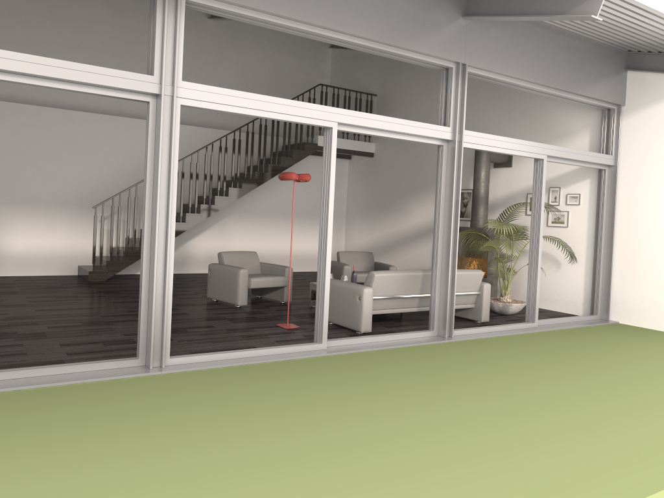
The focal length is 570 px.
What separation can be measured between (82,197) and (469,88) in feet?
24.4

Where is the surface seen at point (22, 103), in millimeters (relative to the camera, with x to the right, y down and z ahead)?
(-5852, -2331, 10860)

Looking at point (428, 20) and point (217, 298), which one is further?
point (217, 298)

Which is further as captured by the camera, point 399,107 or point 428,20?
point 399,107

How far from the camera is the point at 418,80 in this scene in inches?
464

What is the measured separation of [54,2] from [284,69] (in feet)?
16.7

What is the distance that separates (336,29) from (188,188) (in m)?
7.00

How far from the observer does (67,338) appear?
18.4 ft

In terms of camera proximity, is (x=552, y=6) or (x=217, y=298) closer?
(x=552, y=6)

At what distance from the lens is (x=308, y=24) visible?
17.4 ft

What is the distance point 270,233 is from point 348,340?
717 centimetres

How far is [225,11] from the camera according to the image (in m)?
4.91

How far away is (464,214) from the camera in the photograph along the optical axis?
1060 centimetres

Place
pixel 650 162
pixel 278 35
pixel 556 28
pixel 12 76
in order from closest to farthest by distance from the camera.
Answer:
1. pixel 12 76
2. pixel 556 28
3. pixel 650 162
4. pixel 278 35

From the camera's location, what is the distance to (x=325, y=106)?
5.45 m

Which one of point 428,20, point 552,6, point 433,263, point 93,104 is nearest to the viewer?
point 552,6

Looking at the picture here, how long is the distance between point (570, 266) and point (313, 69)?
8.26 meters

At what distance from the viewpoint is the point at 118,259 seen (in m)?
10.3

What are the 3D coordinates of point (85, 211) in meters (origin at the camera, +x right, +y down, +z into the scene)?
(-4.55, -0.29, 10.63)

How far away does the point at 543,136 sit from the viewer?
926 centimetres

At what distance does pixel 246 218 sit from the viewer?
40.7ft

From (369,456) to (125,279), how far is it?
8.09 metres

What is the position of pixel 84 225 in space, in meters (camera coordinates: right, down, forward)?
(-4.57, -0.03, 10.62)
